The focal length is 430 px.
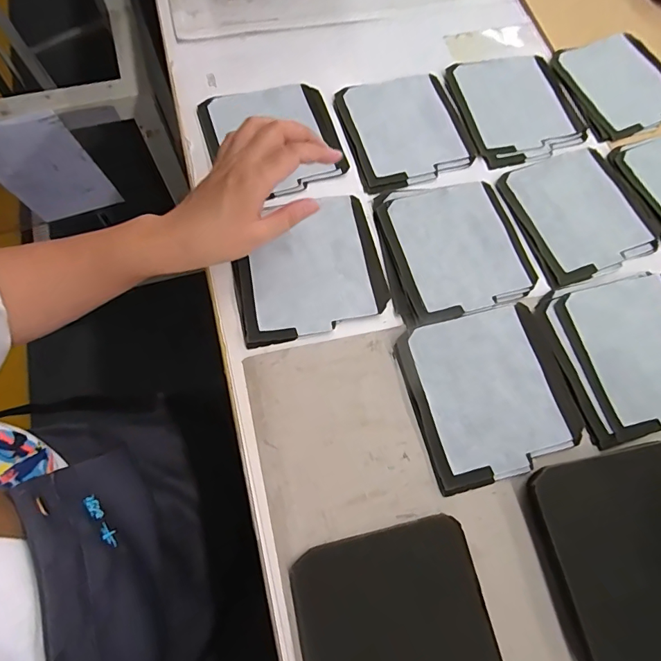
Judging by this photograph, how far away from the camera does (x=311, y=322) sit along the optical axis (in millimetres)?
381

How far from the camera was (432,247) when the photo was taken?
0.412 m

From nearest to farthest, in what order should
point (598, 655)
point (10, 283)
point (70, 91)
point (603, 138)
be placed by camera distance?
point (598, 655) < point (10, 283) < point (603, 138) < point (70, 91)

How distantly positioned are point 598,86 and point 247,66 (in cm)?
40.9

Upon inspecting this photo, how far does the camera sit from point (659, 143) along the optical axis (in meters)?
0.473

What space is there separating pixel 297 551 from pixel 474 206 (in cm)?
35.6

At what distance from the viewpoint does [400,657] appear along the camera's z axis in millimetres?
308

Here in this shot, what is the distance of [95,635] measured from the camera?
250mm

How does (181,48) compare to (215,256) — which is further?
(181,48)

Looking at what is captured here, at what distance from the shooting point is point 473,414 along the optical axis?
0.361 m

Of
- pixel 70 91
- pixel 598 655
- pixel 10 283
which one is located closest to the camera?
pixel 598 655

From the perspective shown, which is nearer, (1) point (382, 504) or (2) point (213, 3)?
(1) point (382, 504)

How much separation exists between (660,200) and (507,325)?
9.24 inches

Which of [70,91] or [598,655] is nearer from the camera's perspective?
[598,655]

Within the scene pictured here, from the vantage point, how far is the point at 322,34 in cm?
51.0

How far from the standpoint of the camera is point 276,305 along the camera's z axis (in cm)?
38.2

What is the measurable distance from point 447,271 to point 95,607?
14.48 inches

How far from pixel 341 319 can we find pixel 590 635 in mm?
295

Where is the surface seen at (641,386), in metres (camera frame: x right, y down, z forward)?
(0.273, 0.049, 0.374)

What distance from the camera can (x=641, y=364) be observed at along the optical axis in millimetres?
381

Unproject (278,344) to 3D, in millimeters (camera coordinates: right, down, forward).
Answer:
(-45, 12, 373)

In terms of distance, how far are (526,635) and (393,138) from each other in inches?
18.08

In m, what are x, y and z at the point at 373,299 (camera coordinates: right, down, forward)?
(0.039, -0.029, 0.393)
